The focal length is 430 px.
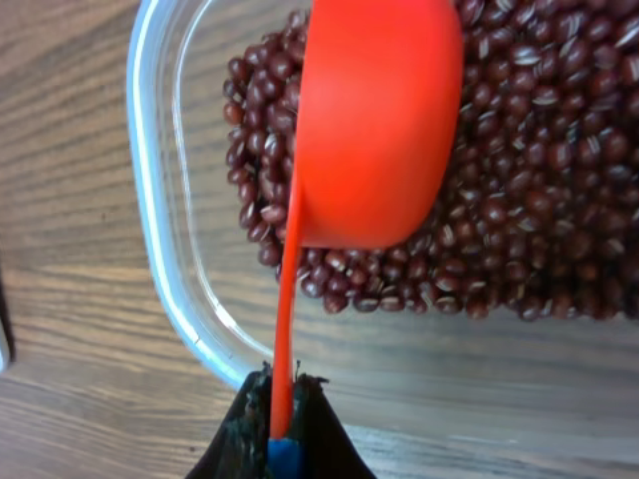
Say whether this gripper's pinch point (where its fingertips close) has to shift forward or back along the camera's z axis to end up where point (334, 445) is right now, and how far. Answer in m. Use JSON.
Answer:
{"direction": "back", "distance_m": 0.032}

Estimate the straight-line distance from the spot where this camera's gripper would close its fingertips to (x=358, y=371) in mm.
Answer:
85

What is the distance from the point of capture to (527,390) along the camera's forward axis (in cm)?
15.5

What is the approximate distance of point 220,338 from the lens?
19.3 cm

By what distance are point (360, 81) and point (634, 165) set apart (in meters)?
0.070

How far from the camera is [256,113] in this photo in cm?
13.0

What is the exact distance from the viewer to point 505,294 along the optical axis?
0.121 m

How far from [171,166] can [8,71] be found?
0.113m

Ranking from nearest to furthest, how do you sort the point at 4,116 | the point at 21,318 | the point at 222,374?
the point at 222,374 < the point at 4,116 < the point at 21,318

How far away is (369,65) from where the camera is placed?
0.303 feet

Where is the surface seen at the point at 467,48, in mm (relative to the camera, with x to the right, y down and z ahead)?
(39, -51, 117)

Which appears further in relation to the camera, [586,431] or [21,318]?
[21,318]

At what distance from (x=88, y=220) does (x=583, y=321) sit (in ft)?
0.709

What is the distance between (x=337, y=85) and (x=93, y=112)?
15.7 centimetres

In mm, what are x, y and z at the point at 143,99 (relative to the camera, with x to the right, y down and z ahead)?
(-77, -61, 183)

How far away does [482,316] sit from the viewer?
12.3cm

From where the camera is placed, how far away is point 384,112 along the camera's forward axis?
92 mm

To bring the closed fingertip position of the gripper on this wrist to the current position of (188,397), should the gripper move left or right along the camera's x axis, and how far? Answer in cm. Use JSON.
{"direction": "left", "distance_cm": 5.8}

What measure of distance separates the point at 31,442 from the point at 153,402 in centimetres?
11.1

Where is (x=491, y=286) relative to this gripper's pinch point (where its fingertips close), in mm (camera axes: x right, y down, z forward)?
(54, -21, 28)

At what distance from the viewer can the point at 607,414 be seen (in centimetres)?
14.8

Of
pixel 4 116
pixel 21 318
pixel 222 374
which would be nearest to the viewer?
pixel 222 374

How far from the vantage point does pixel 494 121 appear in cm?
12.0

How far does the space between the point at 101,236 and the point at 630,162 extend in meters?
0.211

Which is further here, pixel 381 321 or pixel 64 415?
pixel 64 415

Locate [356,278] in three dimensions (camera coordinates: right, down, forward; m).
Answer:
(0.011, 0.012, 0.136)

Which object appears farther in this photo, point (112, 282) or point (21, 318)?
point (21, 318)
